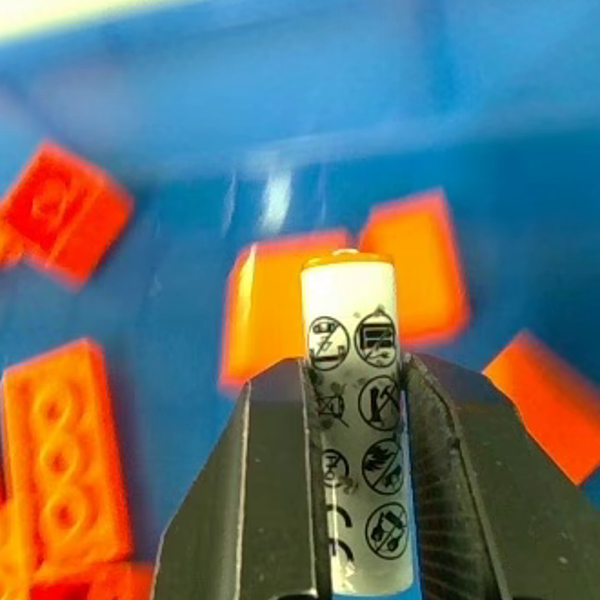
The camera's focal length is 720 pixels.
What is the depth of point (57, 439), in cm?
18.4
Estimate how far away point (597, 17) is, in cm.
14.3
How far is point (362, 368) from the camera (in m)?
0.10
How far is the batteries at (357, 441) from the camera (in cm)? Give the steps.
True size ≈ 4.7 cm
Endpoints: (343, 251), (370, 597)
Size in pixels = sqrt((370 - 343)^2 + (597 - 251)^2) = 347 px
Depth = focal length * true size / size in pixels = 720 * 4.7 / 347 = 9.8 cm
